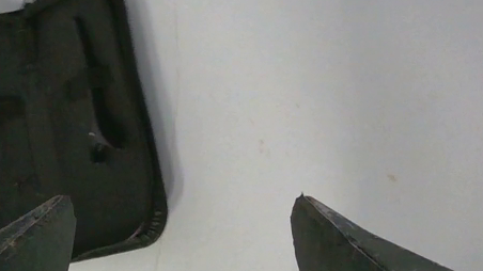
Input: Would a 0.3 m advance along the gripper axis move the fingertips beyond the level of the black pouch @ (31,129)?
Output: yes
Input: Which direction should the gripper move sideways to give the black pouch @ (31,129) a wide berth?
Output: right
